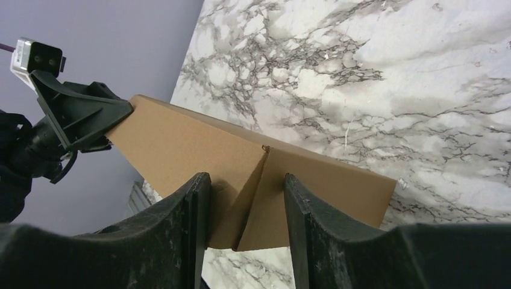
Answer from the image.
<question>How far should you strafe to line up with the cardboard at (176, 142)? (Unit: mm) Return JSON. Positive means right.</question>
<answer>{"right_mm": -56}</answer>
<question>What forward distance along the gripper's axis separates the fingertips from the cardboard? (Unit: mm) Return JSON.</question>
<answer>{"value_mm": 48}</answer>
